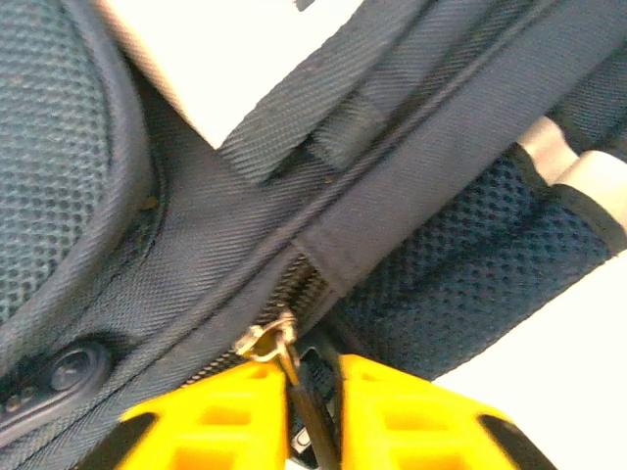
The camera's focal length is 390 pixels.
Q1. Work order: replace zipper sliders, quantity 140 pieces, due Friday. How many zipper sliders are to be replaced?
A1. The work order lists 140 pieces.

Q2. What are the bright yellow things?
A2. Gripper fingers

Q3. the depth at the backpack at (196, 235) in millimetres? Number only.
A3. 85

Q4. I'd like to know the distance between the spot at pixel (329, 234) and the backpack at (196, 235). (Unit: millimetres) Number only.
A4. 30

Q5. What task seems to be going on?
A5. Working a bag's zipper

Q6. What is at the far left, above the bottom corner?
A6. Dark padded mesh

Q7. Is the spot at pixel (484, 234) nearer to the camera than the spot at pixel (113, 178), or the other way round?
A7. spot at pixel (113, 178)

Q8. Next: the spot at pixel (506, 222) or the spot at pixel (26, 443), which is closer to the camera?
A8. spot at pixel (26, 443)

